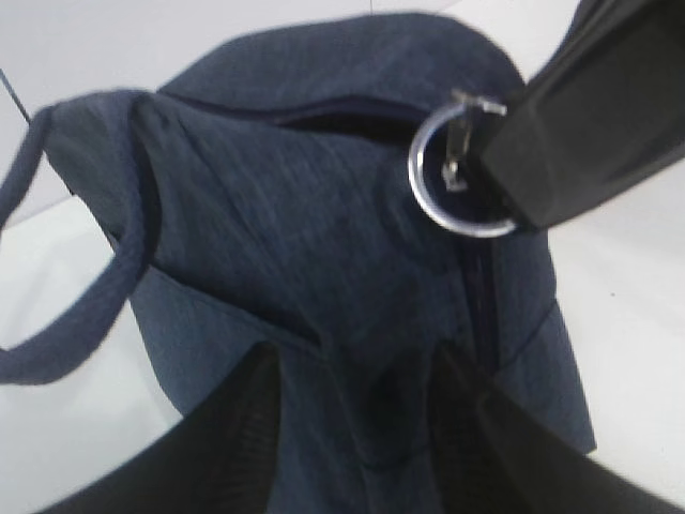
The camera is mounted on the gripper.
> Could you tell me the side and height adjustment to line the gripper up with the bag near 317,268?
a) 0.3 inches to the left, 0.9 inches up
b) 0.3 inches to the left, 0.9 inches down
a
